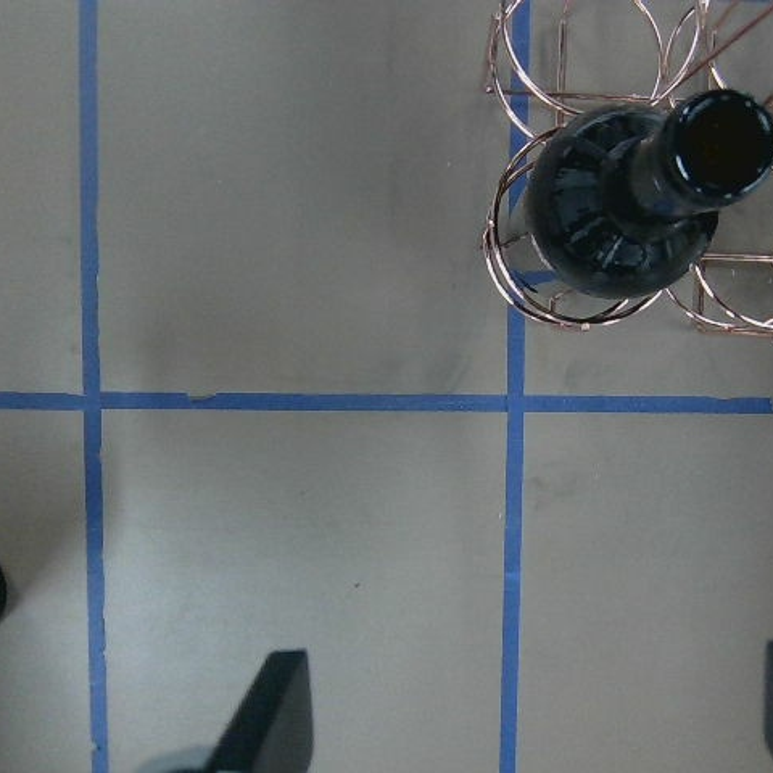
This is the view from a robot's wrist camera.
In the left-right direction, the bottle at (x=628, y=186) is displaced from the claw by 3.3 cm right.
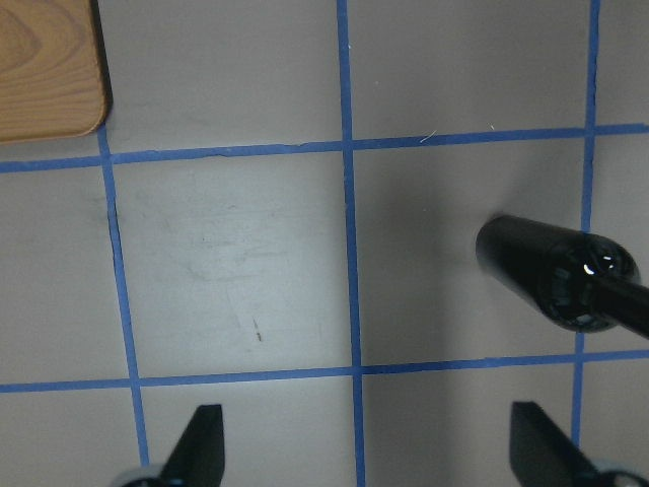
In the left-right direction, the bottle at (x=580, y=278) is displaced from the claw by 16.0 cm right.
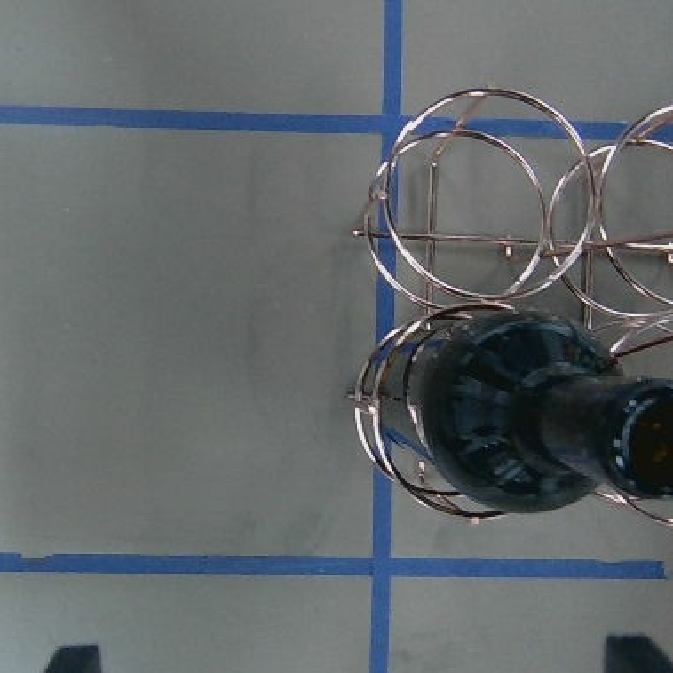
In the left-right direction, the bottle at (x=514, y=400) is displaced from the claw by 5.8 cm right.
